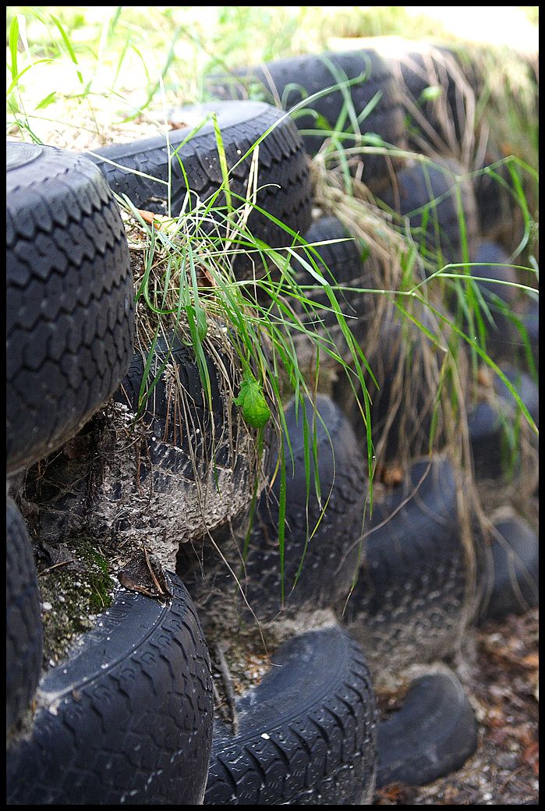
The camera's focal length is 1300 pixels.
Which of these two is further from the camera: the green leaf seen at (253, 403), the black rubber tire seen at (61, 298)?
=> green leaf
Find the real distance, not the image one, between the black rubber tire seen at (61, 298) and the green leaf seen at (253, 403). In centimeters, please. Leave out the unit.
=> 22.7
